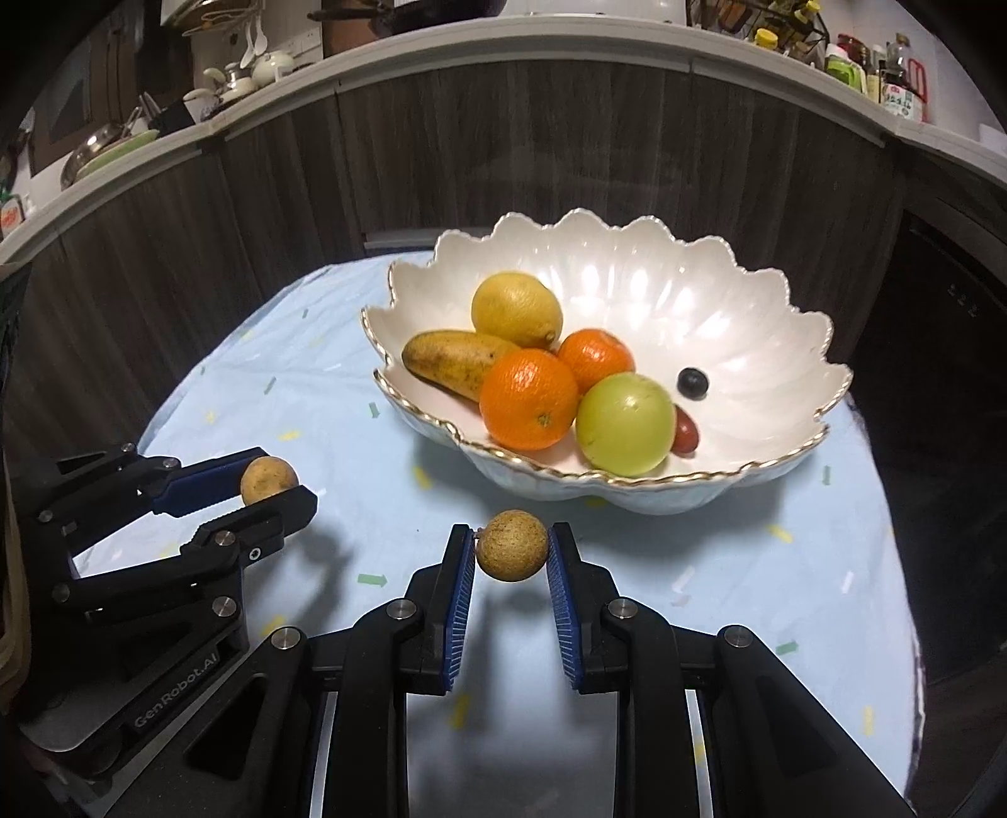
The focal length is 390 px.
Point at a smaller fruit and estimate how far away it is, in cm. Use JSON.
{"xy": [511, 549], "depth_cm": 10.9}
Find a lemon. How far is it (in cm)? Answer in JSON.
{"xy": [515, 308], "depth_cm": 21.8}
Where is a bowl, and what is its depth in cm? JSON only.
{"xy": [683, 305], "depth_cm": 27.6}
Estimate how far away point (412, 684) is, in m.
0.062
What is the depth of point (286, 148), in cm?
52.4
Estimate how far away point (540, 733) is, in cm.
11.4
